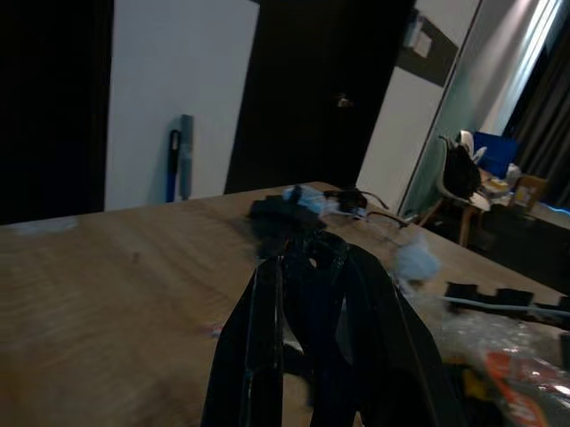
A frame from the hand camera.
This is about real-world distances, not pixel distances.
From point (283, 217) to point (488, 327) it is 0.261 metres.
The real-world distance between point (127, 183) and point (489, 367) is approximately 0.785 metres.
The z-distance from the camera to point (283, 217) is 0.467 metres.
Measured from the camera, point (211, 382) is 0.066 metres away.
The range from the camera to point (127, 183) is 0.828 metres.
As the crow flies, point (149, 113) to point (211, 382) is 0.820 metres.
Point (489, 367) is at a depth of 0.236 metres.
